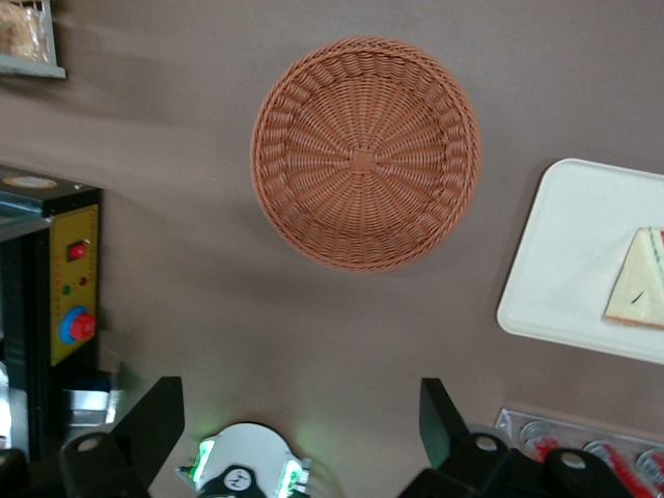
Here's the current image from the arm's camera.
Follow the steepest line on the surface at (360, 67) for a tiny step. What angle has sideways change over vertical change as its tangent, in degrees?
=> 33 degrees
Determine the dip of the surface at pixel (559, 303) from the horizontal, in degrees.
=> 0 degrees
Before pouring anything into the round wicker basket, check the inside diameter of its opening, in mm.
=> 275 millimeters
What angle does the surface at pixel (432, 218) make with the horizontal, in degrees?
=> 52 degrees
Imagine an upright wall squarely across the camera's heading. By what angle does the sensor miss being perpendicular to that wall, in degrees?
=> 17 degrees
